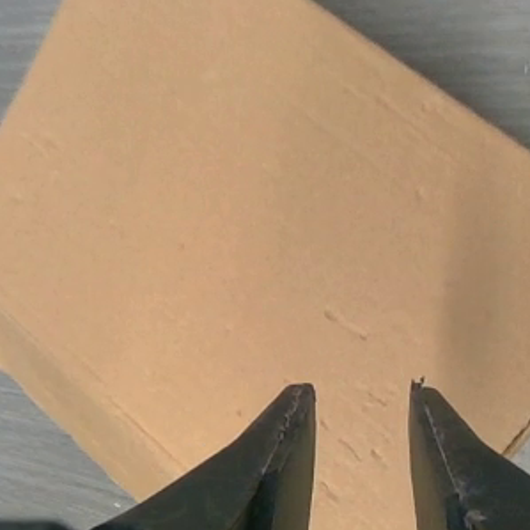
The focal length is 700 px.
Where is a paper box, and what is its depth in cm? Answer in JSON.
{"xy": [224, 206], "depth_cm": 26.9}
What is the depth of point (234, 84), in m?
0.266
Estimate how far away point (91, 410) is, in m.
0.294
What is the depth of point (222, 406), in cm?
27.1
